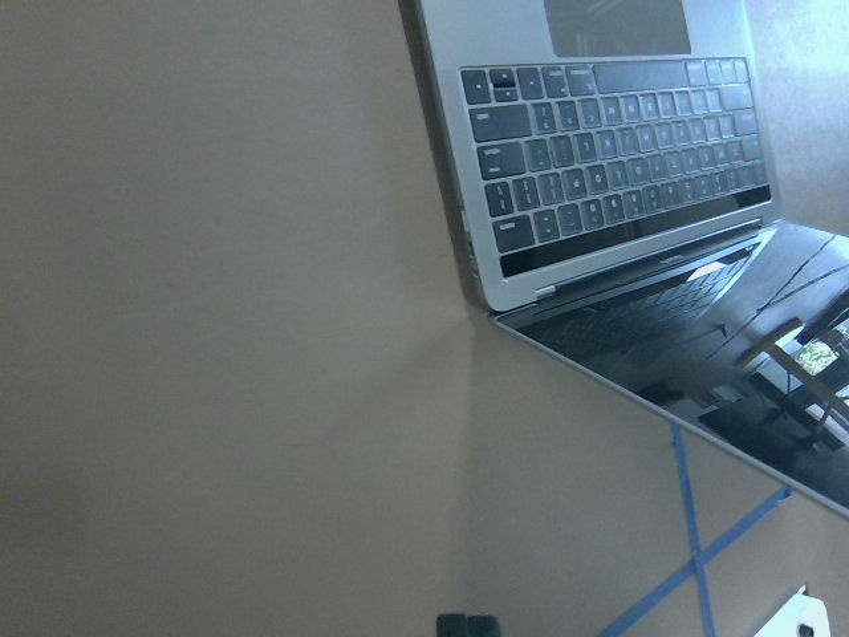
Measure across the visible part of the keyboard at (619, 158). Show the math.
Actual span ≈ 10.3 cm
Edge pixels: (602, 62), (634, 235)
Apparent span = √((634 − 602)² + (235 − 62)²) = 176 px
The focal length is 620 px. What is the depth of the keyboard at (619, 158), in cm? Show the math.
Distance from the camera = focal length × actual span ÷ apparent span = 620 × 10.3 ÷ 176 = 36.3 cm
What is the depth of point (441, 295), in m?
0.298
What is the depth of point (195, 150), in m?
0.237
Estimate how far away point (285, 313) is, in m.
0.254
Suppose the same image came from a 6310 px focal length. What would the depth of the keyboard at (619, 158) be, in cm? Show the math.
Distance from the camera = focal length × actual span ÷ apparent span = 6310 × 10.3 ÷ 176 = 369.3 cm
